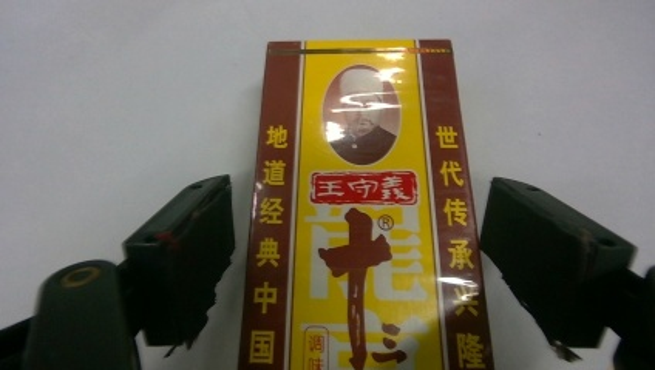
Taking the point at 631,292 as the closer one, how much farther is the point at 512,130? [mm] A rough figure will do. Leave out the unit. 61
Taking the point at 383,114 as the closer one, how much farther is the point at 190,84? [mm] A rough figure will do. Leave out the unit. 34
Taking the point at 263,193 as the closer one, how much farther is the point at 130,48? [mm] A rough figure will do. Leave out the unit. 48
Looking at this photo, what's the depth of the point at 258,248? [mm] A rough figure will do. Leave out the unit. 85
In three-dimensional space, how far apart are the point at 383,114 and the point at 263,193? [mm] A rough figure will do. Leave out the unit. 41
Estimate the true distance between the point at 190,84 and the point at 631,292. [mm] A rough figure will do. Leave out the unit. 143
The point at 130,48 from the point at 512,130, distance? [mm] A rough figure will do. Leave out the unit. 154
